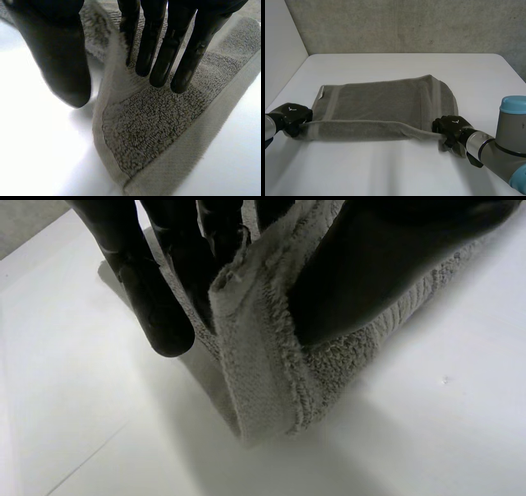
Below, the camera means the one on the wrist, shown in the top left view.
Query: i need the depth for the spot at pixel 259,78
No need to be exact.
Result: 191 millimeters.
